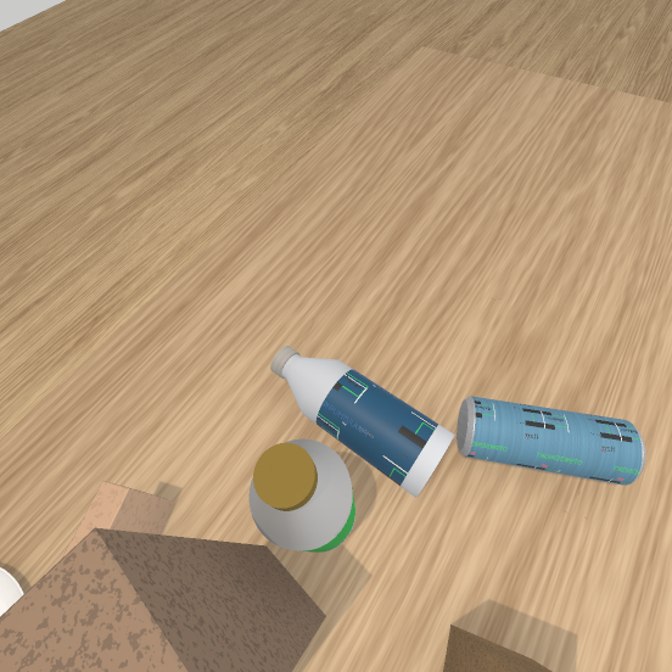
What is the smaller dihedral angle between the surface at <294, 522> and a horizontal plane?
63 deg
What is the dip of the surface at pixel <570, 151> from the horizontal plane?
0 deg
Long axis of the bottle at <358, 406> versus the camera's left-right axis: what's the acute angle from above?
37 deg
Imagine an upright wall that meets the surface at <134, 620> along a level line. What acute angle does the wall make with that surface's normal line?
0 deg
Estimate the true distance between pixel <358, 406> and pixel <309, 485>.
14.4 centimetres
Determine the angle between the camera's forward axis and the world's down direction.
30 deg
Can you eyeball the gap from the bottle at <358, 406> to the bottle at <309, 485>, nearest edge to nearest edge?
2.3 centimetres
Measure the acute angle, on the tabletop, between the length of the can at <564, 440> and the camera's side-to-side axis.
11 deg
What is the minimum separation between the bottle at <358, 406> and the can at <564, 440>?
0.8 centimetres
